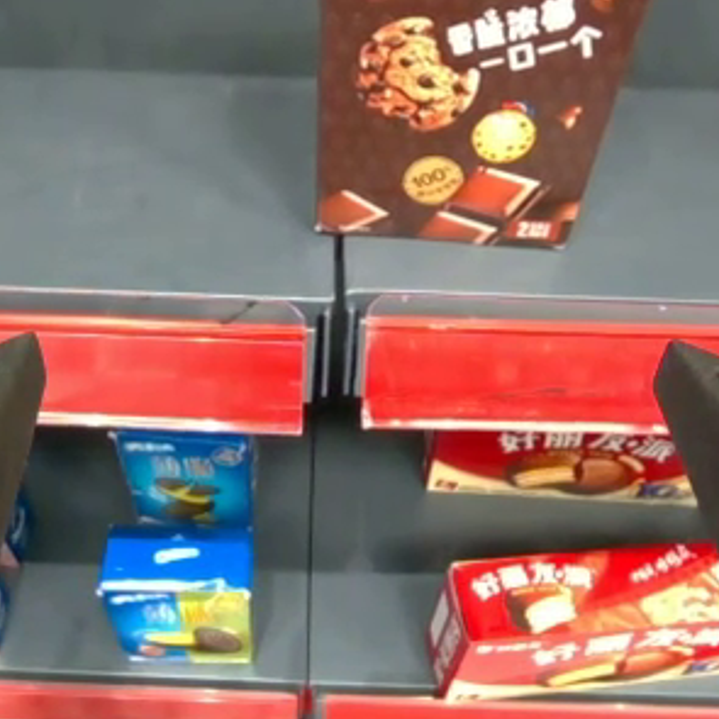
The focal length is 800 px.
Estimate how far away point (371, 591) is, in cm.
61.9
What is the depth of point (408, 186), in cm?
28.3
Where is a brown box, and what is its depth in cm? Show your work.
Position in the image: (478, 35)
Edges: (321, 94), (613, 97)
Span in pixels = √((613 − 321)² + (97 − 94)²) = 292 px
Physical span ≈ 9.1 cm
Depth = focal length × physical span ÷ span in pixels = 800 × 9.1 ÷ 292 = 24.9 cm
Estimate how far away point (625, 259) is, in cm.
28.7
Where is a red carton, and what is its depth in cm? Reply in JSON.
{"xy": [571, 620], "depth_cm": 50.1}
